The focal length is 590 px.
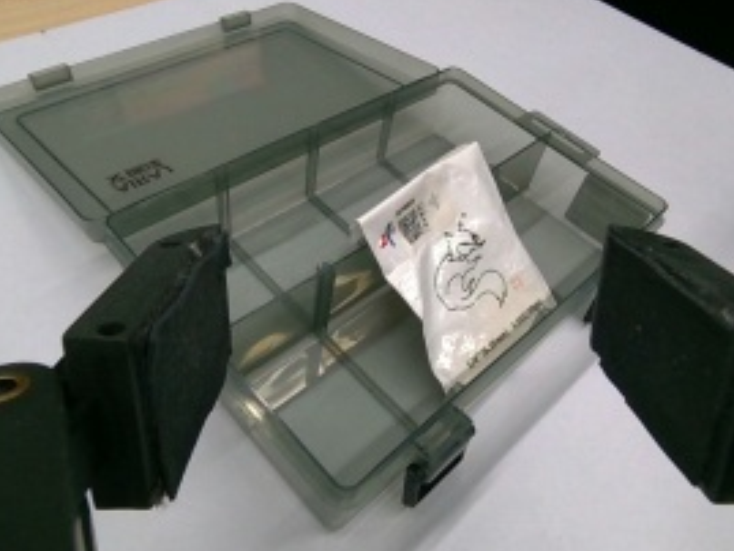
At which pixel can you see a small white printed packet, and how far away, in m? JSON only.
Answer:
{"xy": [459, 260], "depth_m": 0.233}

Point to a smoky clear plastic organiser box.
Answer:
[276, 413]

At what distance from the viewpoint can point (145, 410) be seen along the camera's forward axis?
7.2cm

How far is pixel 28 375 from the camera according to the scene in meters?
0.071

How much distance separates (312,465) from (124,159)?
0.186 meters

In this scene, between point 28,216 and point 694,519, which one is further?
point 28,216

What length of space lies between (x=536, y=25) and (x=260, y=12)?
207 millimetres

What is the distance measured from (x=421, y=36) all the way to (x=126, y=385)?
1.262 ft

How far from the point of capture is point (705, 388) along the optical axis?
76 mm

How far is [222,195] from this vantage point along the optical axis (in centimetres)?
24.5

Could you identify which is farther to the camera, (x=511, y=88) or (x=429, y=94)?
(x=511, y=88)

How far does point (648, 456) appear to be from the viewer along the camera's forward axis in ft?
0.733

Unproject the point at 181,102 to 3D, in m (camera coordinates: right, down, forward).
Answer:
(-0.098, -0.092, 0.314)

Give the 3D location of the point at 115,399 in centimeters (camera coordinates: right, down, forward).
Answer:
(-3.0, 1.5, 7.1)

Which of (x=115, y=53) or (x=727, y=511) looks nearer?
(x=727, y=511)

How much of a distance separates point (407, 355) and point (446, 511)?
0.200 ft

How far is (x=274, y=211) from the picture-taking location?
275mm

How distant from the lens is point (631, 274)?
0.300 feet

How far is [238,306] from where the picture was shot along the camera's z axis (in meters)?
0.241
